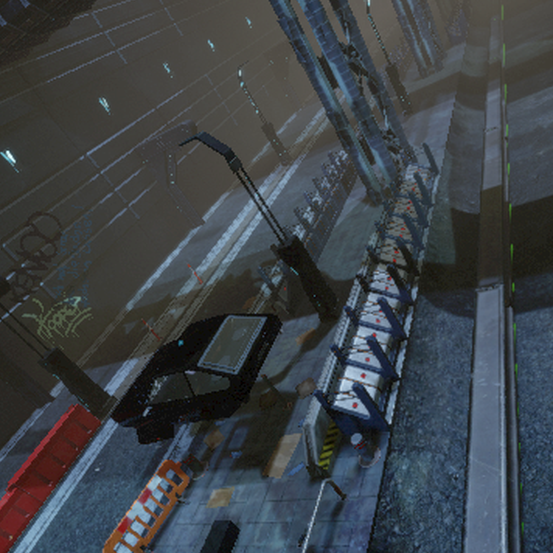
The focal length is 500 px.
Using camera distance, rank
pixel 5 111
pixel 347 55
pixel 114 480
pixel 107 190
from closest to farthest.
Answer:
pixel 114 480 → pixel 347 55 → pixel 5 111 → pixel 107 190

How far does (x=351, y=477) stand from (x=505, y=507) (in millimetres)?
2693

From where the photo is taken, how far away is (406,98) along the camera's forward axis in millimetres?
23813

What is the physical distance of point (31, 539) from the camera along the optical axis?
1287 cm

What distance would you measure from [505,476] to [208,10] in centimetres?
3517

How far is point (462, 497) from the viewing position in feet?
27.2

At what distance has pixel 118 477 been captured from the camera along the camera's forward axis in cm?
1291

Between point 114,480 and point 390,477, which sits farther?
point 114,480

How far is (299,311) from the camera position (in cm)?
1459

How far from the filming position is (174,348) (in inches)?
439

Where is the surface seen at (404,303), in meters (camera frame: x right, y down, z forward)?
(3.15, 0.66, 11.71)

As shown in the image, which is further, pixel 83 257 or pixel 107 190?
pixel 107 190

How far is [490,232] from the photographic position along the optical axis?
13041 millimetres

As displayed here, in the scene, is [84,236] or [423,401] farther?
[84,236]

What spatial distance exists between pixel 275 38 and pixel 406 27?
17.0 m

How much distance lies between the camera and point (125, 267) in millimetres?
24167

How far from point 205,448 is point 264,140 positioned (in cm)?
2831

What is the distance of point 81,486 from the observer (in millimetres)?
13513

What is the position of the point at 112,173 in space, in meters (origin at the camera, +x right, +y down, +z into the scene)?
(-7.41, -4.82, 24.69)

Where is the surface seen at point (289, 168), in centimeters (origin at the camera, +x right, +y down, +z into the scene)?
(92, -601, 2795)

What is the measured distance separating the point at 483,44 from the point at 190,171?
20780 millimetres

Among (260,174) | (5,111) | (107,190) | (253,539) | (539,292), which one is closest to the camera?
(253,539)

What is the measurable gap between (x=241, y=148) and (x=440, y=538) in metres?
29.5
